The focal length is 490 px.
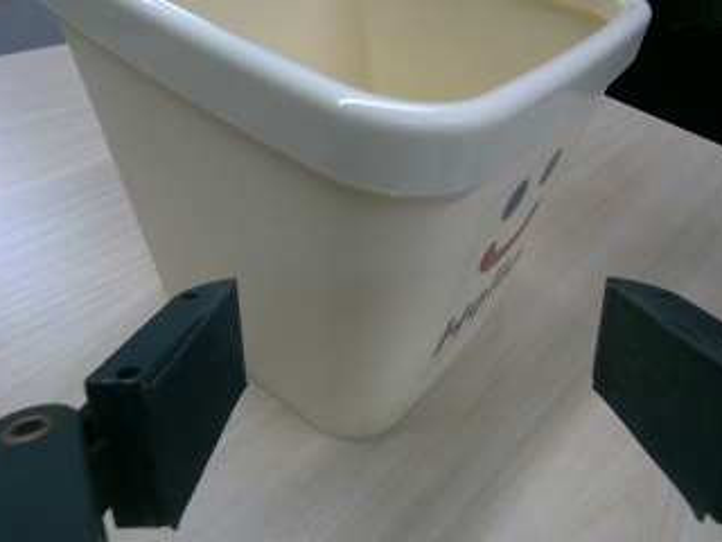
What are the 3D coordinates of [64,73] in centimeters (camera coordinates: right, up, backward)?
(-24.0, 16.0, -40.1)

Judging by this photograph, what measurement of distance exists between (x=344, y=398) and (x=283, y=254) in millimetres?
66

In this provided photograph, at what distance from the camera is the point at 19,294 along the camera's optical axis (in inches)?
9.39

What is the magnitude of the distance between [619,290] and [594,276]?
215mm

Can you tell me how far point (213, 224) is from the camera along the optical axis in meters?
0.159

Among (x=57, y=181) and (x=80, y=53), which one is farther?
(x=57, y=181)

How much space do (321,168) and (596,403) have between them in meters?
0.187

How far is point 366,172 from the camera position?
9.8 cm

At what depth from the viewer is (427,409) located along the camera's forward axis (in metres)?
0.212

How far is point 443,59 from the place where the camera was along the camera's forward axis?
23.6 cm

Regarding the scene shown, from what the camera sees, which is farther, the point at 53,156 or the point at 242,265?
the point at 53,156

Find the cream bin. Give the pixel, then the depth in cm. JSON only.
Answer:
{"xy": [355, 226], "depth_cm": 11.6}

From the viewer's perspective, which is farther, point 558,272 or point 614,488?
point 558,272

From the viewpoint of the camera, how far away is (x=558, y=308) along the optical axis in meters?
0.261

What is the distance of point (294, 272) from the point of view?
0.142 m

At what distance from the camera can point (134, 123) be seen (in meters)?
0.156

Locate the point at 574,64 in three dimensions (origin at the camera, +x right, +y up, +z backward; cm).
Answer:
(5.4, 5.2, -12.1)

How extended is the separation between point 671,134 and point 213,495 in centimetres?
44.7
